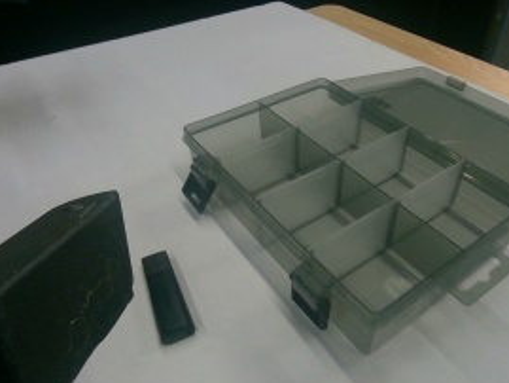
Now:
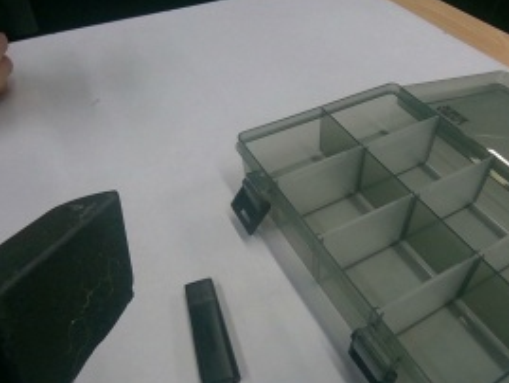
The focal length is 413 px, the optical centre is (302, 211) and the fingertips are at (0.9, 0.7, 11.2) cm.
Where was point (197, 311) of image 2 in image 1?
[153, 278]
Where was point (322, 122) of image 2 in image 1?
[261, 114]
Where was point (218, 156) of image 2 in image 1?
[168, 153]
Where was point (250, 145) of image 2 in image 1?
[196, 136]
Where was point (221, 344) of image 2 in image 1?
[177, 303]
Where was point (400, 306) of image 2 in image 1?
[329, 244]
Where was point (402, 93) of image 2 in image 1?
[331, 87]
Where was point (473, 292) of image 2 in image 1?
[402, 242]
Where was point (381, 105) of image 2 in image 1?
[314, 99]
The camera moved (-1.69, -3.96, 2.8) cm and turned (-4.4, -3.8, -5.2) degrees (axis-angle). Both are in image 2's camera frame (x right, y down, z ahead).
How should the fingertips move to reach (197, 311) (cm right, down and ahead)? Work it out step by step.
Match in image 1: (153, 278)
Lens distortion: small
Without the rotation = (153, 278) rotated by (4.4, 3.8, 5.2) degrees = (180, 233)
Disparity in y = 233 - 311 = -78 px
Pixels from centre = 233 - 211 = 22 px
Depth = (focal length * move down - pixels from centre * move ahead) / disparity = (413 * (-3.96) - 22 * 2.8) / (-78) = (-1635.48 - 61.6) / (-78) = -1697.08 / (-78) = 21.8 cm
Right of the camera = (x - centre x) * depth / focal length = (197 - 302) * 21.8 / 413 = -5.5 cm
Down from the camera = (y - centre y) * depth / focal length = (311 - 211) * 21.8 / 413 = 5.3 cm
Offset = (right, down, depth) - fingertips = (-5.5, 5.3, 21.8) - (0.9, 0.7, 11.2) = (-6.4, 4.6, 10.6) cm
Would the fingertips close on that exact spot? no
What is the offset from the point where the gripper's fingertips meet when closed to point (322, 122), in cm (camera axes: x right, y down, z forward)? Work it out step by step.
Match in image 1: (261, 114)
Lens distortion: small
Without the rotation = (261, 114) rotated by (4.4, 3.8, 5.2) degrees = (298, 78)
Disparity in y = 78 - 122 = -44 px
Pixels from centre = 78 - 211 = -133 px
Depth = (focal length * move down - pixels from centre * move ahead) / disparity = (413 * (-3.96) - (-133) * 2.8) / (-44) = (-1635.48 - (-372.4)) / (-44) = -1263.08 / (-44) = 28.7 cm
Right of the camera = (x - centre x) * depth / focal length = (322 - 302) * 28.7 / 413 = 1.4 cm
Down from the camera = (y - centre y) * depth / focal length = (122 - 211) * 28.7 / 413 = -6.2 cm
Offset = (right, down, depth) - fingertips = (1.4, -6.2, 28.7) - (0.9, 0.7, 11.2) = (0.5, -6.9, 17.5) cm
Would the fingertips close on that exact spot? no
